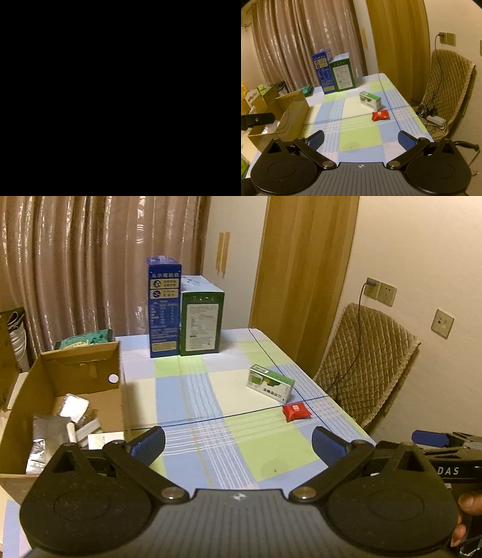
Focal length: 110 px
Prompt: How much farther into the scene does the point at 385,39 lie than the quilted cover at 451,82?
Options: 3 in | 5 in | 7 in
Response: 7 in

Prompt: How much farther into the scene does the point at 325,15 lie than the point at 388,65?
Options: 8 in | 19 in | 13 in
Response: 13 in

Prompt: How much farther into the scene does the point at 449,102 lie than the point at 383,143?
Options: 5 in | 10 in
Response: 10 in

